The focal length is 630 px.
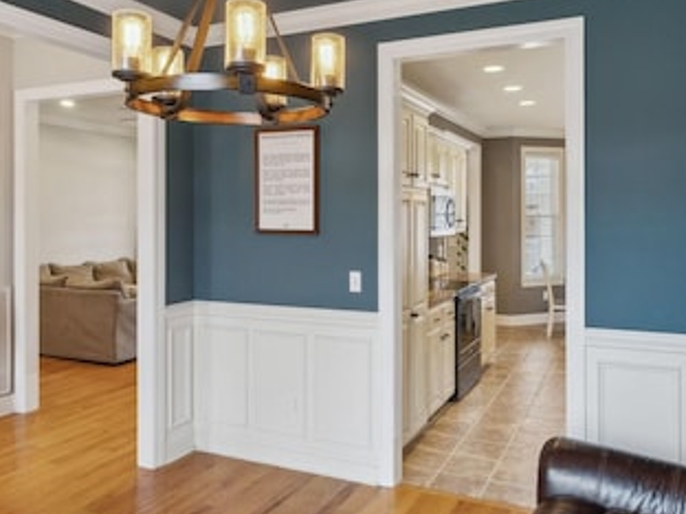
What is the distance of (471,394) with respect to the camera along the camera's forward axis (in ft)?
17.8

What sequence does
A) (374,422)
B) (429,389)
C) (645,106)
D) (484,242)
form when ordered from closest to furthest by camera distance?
1. (645,106)
2. (374,422)
3. (429,389)
4. (484,242)

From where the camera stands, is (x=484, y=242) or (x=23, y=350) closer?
(x=23, y=350)

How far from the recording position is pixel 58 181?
8.25 metres

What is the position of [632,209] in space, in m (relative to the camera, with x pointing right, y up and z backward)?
(1.35, 0.22, -2.90)

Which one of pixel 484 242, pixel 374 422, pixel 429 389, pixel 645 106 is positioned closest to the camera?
pixel 645 106

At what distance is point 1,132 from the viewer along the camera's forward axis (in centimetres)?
481

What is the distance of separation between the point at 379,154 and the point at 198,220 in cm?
128

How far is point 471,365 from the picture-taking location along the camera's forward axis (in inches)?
220

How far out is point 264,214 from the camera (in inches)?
150

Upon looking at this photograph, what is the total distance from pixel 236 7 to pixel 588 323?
2195 mm

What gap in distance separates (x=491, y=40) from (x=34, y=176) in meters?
3.61

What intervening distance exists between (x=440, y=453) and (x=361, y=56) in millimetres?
2505

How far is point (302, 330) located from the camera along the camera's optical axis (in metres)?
3.74

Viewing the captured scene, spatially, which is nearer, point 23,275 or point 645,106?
point 645,106

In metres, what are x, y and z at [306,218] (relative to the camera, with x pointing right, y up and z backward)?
(-0.21, 0.23, -3.68)

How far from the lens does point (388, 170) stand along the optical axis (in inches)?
137

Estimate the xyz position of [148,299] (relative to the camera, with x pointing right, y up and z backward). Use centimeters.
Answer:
(-113, -25, -376)

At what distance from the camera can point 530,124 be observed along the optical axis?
331 inches

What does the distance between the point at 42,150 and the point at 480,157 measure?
5.77 metres

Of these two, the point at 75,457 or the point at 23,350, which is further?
the point at 23,350

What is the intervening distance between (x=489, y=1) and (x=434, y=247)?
2740 millimetres

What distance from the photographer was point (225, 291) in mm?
3979
